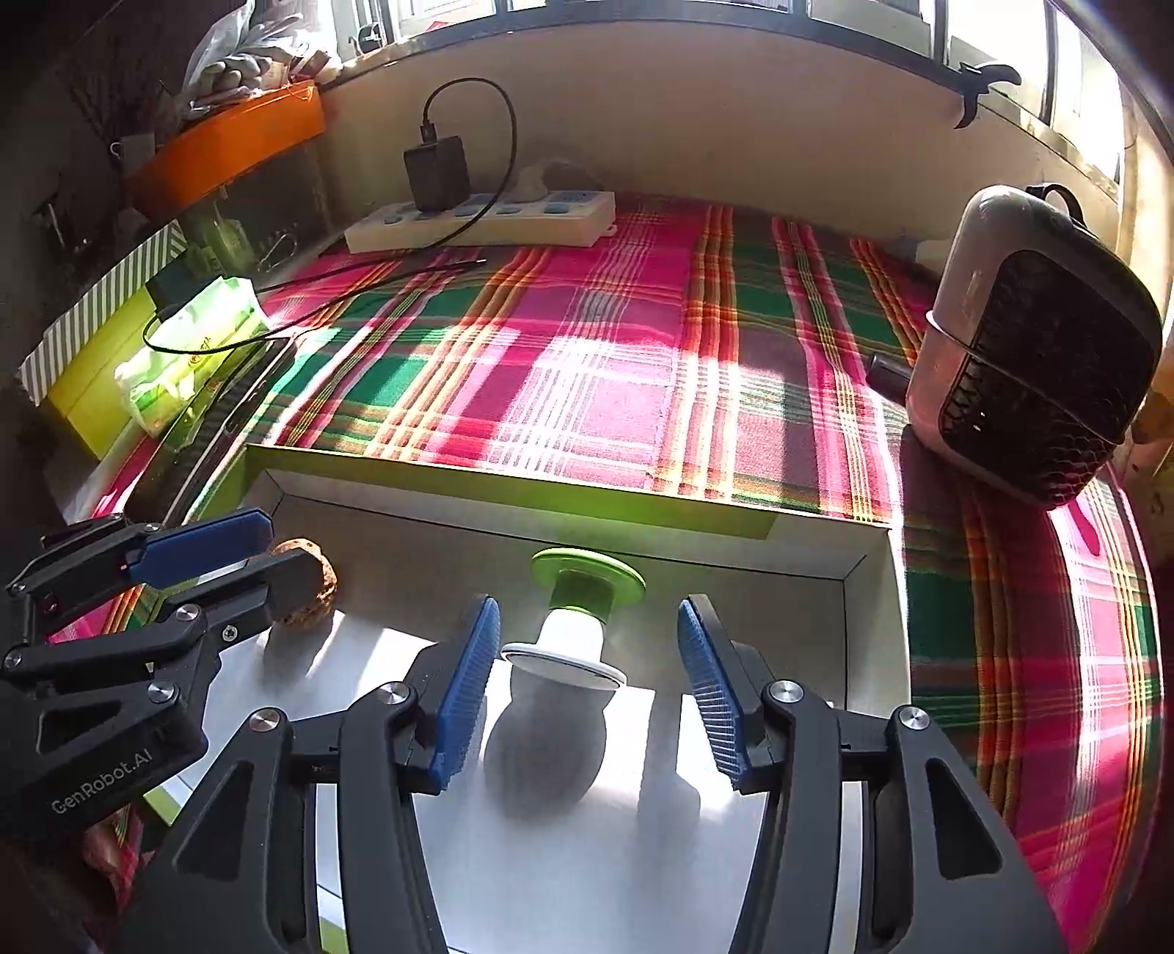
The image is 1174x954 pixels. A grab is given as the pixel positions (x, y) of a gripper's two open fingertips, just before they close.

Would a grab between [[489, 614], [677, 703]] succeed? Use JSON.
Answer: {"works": true}

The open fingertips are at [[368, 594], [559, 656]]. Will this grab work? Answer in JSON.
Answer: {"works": false, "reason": "finger_hits_object"}

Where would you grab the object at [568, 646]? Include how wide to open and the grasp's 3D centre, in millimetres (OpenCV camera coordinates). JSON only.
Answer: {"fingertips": [[525, 571], [639, 710]], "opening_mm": 56, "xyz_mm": [-2, 43, 128]}

